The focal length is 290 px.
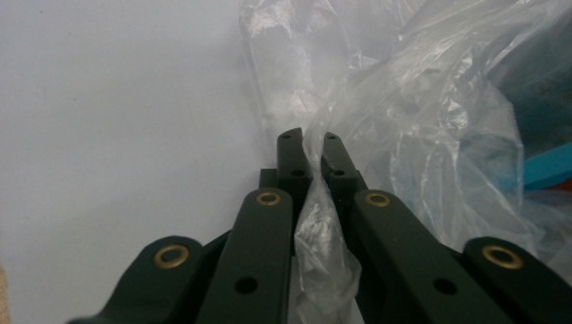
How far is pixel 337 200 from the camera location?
82 millimetres

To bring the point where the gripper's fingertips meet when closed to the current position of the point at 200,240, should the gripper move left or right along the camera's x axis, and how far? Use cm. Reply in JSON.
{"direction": "left", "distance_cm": 3.8}

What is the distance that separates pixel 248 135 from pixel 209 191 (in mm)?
27

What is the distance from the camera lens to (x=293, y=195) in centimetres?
8.2

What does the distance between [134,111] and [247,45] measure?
52mm

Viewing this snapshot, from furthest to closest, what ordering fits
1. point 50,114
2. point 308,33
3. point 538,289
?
point 308,33 > point 50,114 > point 538,289

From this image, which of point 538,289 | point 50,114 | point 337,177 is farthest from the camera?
point 50,114

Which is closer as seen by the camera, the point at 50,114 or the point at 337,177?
the point at 337,177

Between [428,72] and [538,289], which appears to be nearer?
[538,289]

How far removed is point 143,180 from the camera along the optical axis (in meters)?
0.10

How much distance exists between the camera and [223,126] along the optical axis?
0.12 m

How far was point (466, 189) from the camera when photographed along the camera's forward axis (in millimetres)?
110

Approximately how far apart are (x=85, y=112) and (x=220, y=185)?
0.06 metres

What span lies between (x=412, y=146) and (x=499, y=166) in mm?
37

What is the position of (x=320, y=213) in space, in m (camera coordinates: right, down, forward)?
(0.009, 0.014, 0.077)

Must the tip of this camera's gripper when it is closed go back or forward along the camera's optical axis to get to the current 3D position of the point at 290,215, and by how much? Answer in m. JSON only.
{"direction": "back", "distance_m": 0.044}

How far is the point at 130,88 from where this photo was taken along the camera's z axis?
0.11 m

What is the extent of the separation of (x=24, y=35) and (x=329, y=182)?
0.427 feet

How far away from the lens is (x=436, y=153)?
114mm

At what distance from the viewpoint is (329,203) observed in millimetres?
79

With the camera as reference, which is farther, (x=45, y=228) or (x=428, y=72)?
(x=428, y=72)

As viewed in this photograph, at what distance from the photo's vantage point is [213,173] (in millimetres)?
108

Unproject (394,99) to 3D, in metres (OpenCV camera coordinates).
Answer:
(0.045, -0.026, 0.121)

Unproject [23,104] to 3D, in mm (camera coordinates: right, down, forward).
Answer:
(-92, -20, 102)

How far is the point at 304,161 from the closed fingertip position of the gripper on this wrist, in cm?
2.5

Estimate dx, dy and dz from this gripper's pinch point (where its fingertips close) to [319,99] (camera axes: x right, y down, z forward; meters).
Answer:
(0.003, -0.027, 0.003)
